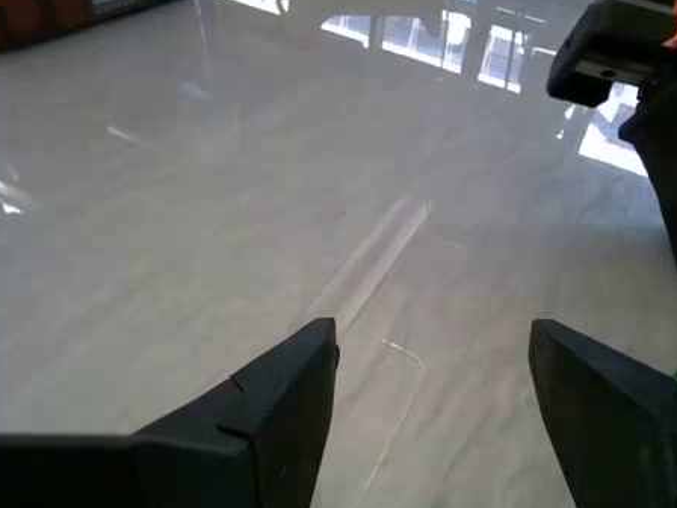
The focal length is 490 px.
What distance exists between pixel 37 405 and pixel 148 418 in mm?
30

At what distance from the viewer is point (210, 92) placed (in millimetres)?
277

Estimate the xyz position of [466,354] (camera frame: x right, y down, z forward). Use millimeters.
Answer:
(43, 34, 162)

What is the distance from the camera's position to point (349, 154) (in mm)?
244

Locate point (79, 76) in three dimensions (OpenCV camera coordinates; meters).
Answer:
(-0.141, -0.097, 0.277)

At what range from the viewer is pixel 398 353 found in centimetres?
16.0

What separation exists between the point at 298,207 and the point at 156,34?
19.8 cm

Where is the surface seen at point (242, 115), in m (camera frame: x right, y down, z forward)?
(-0.050, -0.072, 0.261)

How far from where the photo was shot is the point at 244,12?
36.9cm

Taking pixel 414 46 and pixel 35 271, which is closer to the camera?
pixel 35 271

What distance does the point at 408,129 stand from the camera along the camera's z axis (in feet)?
0.878

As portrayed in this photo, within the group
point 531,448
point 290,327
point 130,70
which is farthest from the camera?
point 130,70

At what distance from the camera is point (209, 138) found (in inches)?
9.60

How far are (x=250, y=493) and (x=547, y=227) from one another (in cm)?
19.1

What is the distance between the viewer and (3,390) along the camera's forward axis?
142 millimetres

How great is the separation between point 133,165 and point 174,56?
4.61 inches

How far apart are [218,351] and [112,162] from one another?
11.5cm

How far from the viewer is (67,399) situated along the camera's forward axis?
141mm

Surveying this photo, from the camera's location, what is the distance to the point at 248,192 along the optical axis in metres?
0.215

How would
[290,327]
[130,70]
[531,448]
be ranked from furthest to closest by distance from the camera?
[130,70] → [290,327] → [531,448]

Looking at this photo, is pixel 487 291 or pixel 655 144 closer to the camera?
pixel 487 291

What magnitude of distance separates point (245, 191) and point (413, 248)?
7.7 cm

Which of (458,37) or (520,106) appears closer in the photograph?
(520,106)
